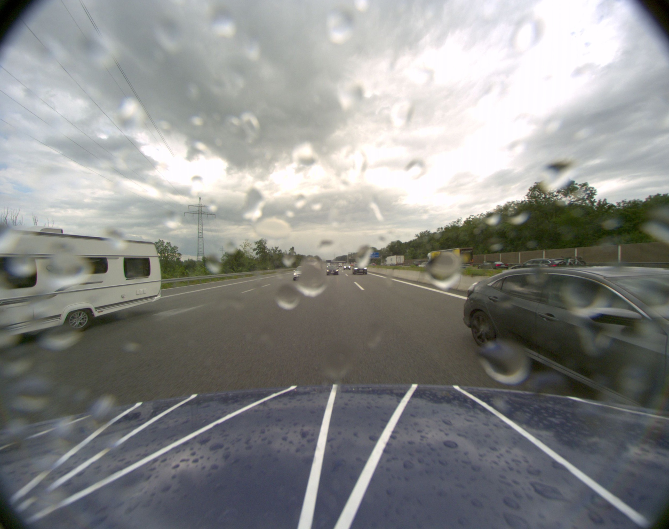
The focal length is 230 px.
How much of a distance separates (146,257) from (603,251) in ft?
151

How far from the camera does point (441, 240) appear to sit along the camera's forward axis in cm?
7288

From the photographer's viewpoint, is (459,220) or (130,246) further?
(459,220)

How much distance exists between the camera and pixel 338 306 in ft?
30.7

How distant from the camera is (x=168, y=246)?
198 feet

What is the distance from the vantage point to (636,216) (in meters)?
32.9

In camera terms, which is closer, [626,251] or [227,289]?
[227,289]

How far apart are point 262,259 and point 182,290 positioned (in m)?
63.6

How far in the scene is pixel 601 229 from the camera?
34335 mm

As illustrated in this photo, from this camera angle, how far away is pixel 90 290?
630 cm

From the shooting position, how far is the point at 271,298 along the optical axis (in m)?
11.9

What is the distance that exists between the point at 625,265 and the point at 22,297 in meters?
43.7

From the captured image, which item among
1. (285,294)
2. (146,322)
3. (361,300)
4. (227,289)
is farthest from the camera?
(227,289)

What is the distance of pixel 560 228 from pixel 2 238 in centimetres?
5556

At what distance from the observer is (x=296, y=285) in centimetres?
1945

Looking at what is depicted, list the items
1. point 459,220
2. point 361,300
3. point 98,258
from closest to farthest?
point 98,258 → point 361,300 → point 459,220

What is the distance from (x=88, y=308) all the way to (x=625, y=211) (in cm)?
5547

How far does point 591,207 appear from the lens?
35.5m

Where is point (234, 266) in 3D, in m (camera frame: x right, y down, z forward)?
(-19.27, -0.12, 44.68)

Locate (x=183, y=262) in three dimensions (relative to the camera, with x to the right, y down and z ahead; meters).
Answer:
(-37.45, -1.15, 57.70)

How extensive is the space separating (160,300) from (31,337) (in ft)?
12.2

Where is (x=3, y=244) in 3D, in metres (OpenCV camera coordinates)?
(-6.60, -0.45, 4.66)

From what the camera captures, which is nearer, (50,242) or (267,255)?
(50,242)
